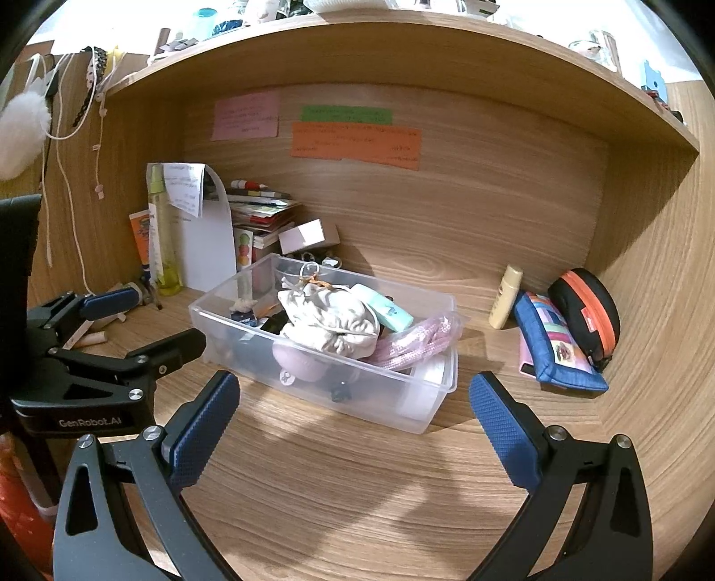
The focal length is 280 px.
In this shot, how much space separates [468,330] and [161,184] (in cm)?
52.1

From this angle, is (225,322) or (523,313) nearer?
(225,322)

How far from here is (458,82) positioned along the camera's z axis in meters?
0.252

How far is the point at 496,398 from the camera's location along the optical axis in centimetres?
8.5

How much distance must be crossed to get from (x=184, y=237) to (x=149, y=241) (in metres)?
0.091

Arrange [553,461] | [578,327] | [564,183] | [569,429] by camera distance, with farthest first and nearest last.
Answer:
1. [564,183]
2. [578,327]
3. [569,429]
4. [553,461]

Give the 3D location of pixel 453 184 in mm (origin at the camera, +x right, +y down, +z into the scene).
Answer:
(149, -167, 368)

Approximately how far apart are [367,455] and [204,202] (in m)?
0.377

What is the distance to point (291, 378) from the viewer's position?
9.65 inches

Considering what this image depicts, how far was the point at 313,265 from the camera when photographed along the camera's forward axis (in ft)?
1.189

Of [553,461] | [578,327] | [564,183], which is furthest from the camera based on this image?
[564,183]

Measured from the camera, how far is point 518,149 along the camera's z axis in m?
0.312

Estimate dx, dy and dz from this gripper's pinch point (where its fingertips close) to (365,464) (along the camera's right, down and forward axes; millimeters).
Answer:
(10, 104, 72)

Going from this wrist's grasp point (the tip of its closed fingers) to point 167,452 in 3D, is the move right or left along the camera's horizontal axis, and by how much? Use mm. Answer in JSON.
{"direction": "left", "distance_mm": 53}

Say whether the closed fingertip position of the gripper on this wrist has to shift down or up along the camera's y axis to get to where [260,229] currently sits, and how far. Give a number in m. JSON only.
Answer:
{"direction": "up", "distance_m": 0.132}

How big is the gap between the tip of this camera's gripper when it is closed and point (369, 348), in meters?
0.093

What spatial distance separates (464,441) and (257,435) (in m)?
0.192

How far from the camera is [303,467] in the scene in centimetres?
19.3

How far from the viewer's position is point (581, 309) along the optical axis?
262 mm

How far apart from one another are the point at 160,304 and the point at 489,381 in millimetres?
445

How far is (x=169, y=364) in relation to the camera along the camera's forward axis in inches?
4.60

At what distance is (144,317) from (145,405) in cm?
34.7

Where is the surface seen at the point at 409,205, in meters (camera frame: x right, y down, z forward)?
(0.086, -0.140, 0.401)

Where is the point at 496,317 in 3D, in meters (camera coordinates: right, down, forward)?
(0.225, 0.033, 0.393)

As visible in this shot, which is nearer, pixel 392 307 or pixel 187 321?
pixel 392 307

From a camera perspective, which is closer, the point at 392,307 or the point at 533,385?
the point at 392,307

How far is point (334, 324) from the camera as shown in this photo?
0.206 m
